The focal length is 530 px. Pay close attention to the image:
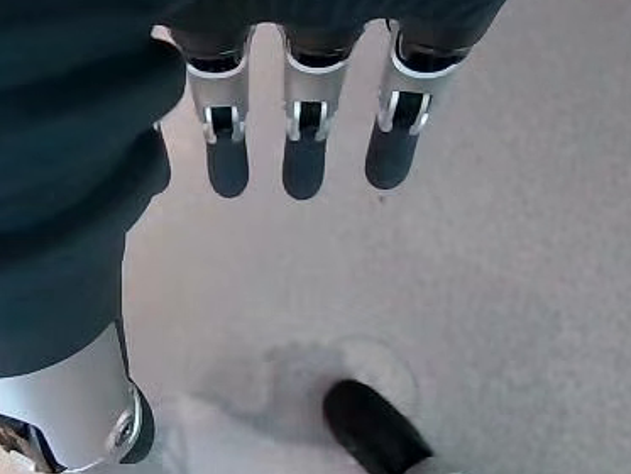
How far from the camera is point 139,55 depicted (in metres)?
0.073

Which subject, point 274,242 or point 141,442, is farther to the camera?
point 274,242

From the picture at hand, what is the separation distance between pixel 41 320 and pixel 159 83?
0.047m

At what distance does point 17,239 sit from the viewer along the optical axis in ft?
0.249

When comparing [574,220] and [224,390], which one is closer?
[224,390]

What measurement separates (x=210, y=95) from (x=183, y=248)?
50.3cm

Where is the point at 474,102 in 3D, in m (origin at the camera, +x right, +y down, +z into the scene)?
(0.188, -0.158, 0.697)

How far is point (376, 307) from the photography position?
61.6 centimetres

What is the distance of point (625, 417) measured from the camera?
57.8 cm

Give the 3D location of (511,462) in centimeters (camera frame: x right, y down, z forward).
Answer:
(20.3, 23.5, 56.2)

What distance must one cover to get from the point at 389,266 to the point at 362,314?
6.4 cm

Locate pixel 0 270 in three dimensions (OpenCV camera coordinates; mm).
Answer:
(-47, 5, 75)

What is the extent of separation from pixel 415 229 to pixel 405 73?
50.2 cm

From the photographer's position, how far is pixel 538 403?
1.910 ft

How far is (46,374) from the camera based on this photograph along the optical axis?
0.343ft

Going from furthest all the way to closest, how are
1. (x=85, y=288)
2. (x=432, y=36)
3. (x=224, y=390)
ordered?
(x=224, y=390)
(x=432, y=36)
(x=85, y=288)

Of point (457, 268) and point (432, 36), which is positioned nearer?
point (432, 36)

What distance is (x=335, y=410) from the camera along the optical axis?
1.859ft

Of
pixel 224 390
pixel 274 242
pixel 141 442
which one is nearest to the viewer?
pixel 141 442

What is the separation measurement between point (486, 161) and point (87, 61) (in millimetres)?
650

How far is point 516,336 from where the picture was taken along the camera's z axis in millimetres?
605

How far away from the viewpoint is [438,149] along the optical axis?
26.69 inches

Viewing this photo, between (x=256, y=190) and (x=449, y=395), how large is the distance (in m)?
0.326
